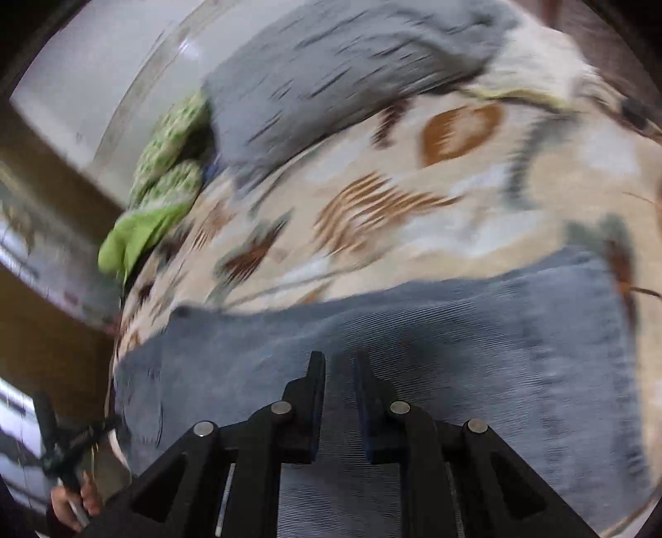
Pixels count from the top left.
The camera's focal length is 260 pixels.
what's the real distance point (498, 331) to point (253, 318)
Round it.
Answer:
The distance of point (498, 331) from point (253, 318) is about 21 centimeters.
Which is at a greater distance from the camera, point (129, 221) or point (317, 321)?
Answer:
Given point (129, 221) and point (317, 321), the farther one from the lens is point (129, 221).
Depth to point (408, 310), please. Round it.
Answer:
Point (408, 310) lies at roughly 14 centimeters from the camera.
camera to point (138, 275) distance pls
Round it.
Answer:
The range from the camera to point (138, 275) is 55 centimeters.
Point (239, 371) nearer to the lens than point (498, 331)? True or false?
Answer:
False.
